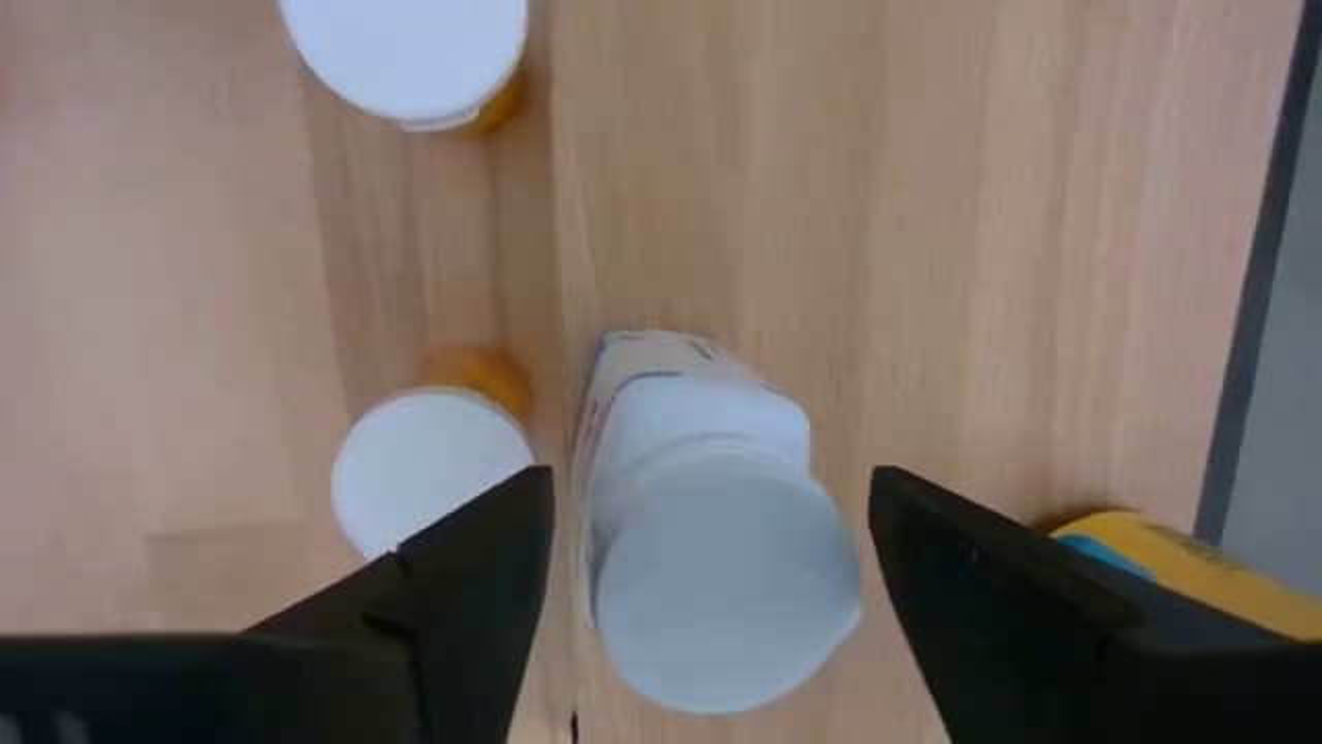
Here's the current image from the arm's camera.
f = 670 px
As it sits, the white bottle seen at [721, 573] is 8.5 cm tall.
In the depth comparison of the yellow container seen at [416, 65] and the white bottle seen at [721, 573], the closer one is the white bottle.
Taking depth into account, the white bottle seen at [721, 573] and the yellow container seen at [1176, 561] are 13.8 cm apart.
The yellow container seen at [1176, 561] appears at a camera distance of 16.3 cm.
